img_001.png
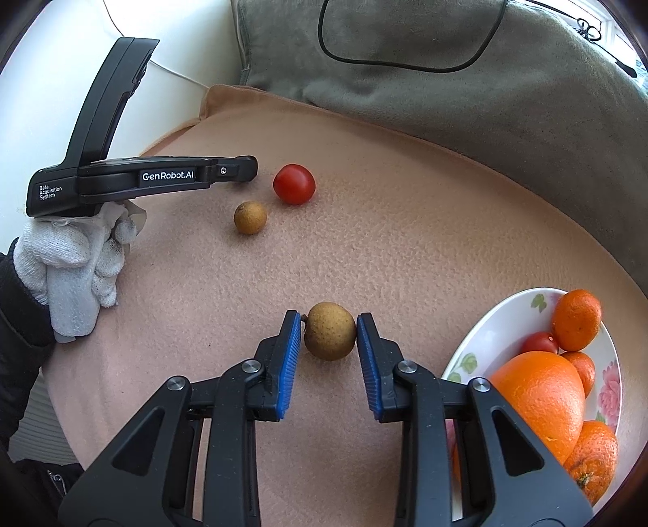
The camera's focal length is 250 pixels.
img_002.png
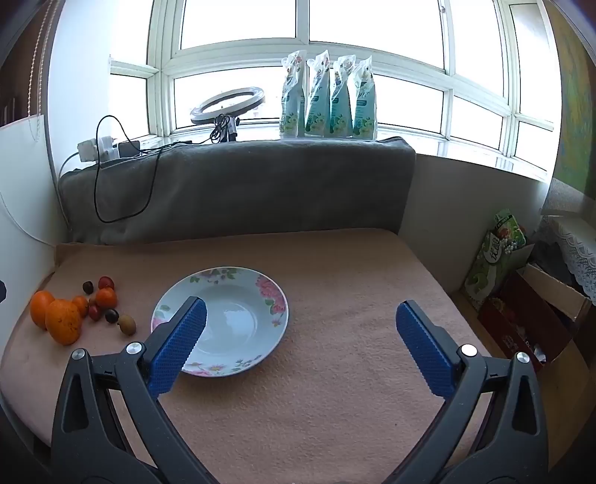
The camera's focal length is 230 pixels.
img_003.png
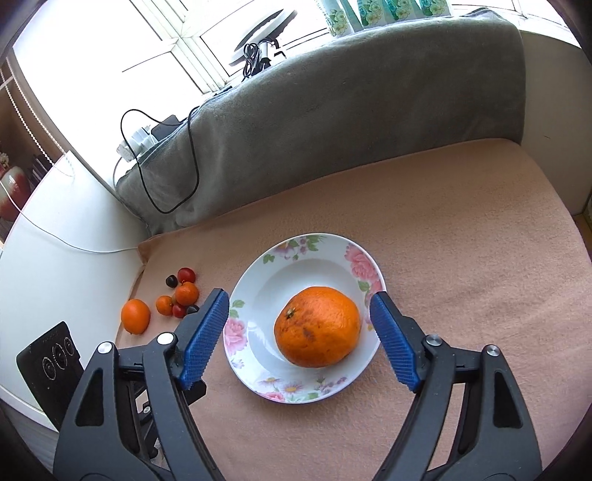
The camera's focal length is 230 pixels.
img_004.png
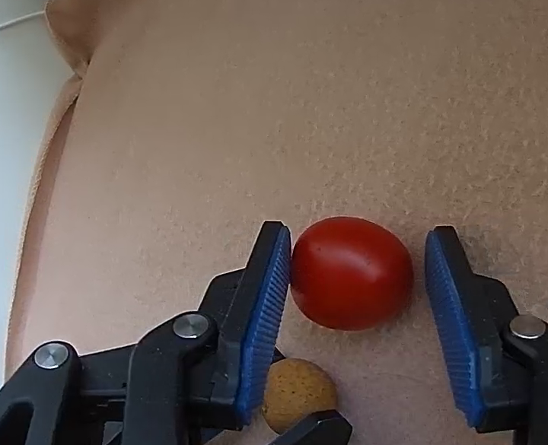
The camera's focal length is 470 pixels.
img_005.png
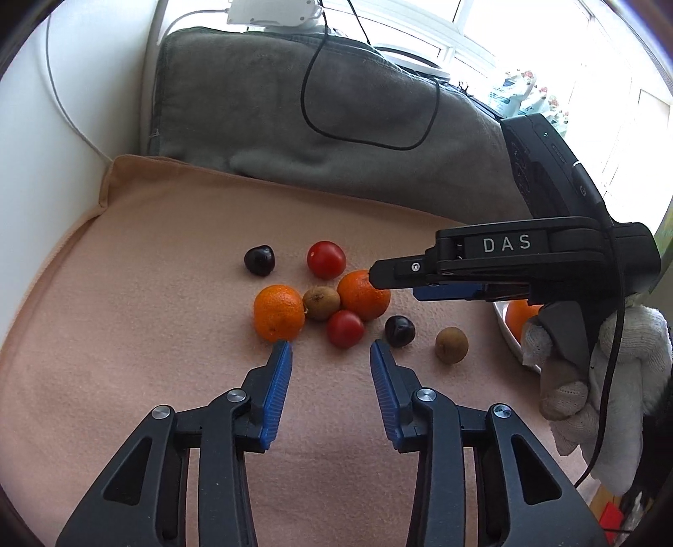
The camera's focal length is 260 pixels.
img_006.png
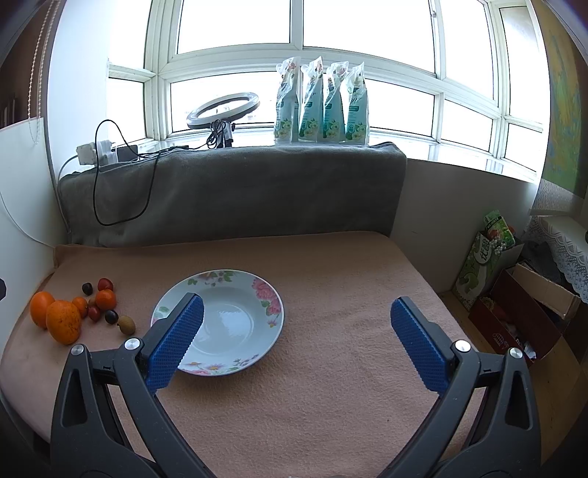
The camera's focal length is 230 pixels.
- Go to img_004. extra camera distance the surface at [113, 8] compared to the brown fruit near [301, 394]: 5 inches
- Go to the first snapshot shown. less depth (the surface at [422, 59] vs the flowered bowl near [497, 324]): the flowered bowl near [497, 324]
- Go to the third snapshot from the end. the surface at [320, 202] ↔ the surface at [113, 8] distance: 8 inches
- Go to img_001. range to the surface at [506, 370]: 3 inches
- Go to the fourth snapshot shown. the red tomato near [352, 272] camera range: 5 inches
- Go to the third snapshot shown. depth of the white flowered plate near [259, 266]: 11 inches
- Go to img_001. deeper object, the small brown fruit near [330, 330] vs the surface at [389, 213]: the surface at [389, 213]
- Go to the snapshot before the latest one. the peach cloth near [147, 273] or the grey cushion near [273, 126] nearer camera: the peach cloth
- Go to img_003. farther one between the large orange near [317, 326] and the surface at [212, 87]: the surface at [212, 87]
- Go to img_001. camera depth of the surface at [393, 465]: 4 inches
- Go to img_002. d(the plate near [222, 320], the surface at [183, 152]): 12 inches
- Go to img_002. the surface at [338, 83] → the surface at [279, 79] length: 26 inches
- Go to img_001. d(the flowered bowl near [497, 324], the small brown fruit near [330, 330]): 4 inches
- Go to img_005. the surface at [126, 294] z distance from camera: 6 inches
